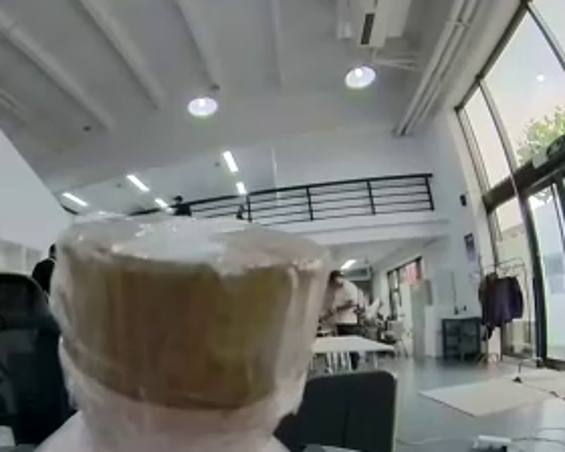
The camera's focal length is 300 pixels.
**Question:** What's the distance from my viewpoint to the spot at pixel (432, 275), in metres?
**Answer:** 5.62

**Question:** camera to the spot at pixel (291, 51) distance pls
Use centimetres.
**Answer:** 504

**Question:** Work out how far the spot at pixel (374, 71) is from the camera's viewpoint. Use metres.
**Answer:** 5.06

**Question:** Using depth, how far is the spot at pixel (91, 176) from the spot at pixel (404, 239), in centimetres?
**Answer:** 598

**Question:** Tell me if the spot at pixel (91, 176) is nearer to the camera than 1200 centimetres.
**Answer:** yes

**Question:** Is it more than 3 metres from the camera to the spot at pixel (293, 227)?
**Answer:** yes

